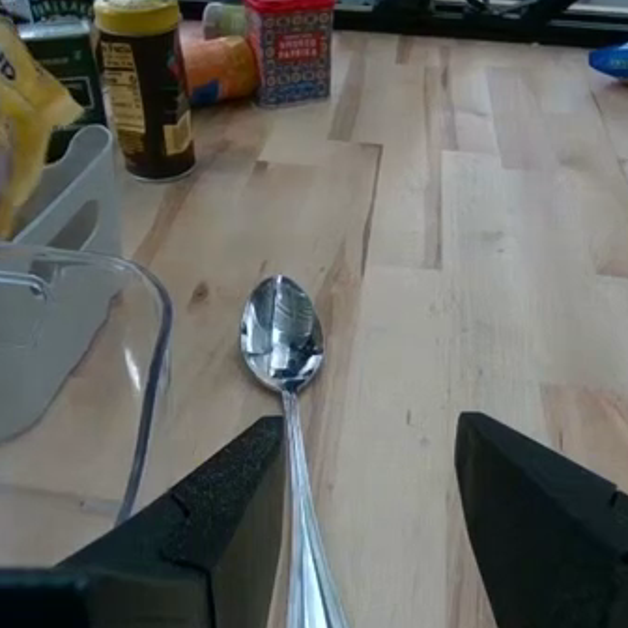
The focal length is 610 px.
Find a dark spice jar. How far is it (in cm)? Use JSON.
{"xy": [142, 83], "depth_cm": 36.7}
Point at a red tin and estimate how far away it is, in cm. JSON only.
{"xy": [288, 45], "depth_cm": 47.4}
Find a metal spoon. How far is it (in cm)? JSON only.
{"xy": [283, 346], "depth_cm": 27.0}
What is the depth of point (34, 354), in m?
0.23
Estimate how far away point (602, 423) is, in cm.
26.1
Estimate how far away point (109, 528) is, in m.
0.22
